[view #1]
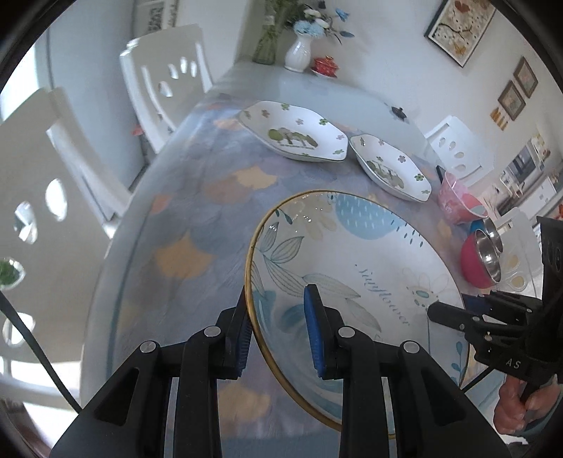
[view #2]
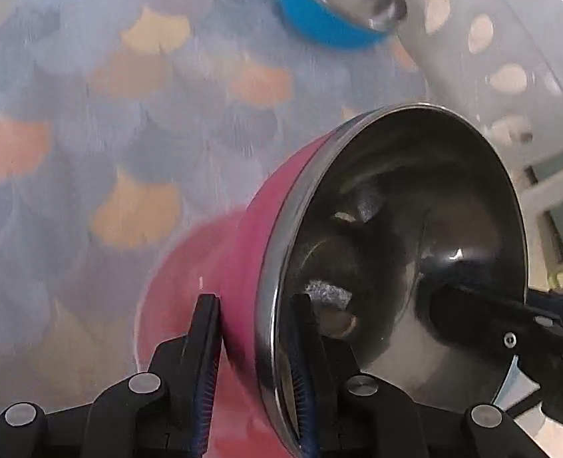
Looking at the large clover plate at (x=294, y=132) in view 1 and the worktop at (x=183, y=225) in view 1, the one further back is the large clover plate.
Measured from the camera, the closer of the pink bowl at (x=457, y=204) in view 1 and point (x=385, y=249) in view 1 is point (x=385, y=249) in view 1.
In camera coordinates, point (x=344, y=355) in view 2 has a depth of 4 inches.
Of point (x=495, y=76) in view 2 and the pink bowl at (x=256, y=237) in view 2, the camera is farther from point (x=495, y=76) in view 2.
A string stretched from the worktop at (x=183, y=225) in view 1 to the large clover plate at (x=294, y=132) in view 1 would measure 11 inches.
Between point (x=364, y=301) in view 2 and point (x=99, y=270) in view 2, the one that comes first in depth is point (x=364, y=301) in view 2.
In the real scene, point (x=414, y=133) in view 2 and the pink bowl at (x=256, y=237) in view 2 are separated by 3 inches, point to point.
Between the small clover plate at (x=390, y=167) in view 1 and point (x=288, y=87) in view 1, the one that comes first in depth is the small clover plate at (x=390, y=167) in view 1.
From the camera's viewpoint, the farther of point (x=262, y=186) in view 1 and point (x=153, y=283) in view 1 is point (x=262, y=186) in view 1.
